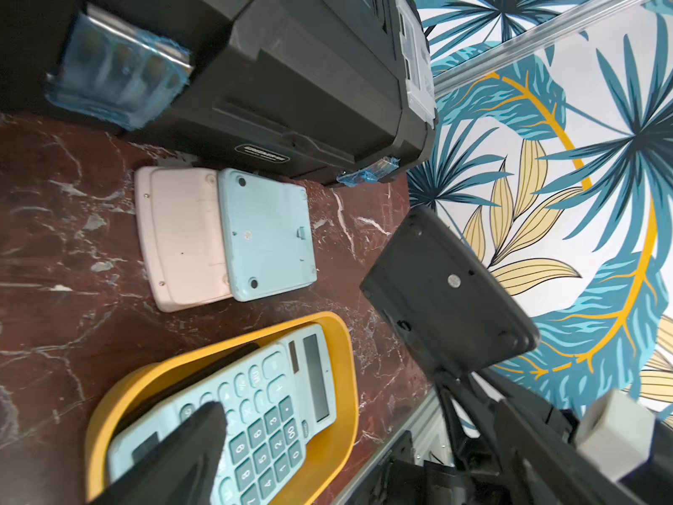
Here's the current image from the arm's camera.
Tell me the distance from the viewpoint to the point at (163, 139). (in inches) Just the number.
9.9
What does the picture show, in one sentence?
A robot's gripper holds a flat black object above a dark red marbled surface, with a yellow tray holding a light blue calculator, pink and blue devices lying face down, a black case and a leaf-patterned backdrop.
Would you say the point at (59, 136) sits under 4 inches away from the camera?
nope
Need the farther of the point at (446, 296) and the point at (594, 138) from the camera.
point at (594, 138)
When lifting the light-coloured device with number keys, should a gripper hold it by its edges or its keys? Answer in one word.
Edges
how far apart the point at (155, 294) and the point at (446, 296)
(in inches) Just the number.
9.4
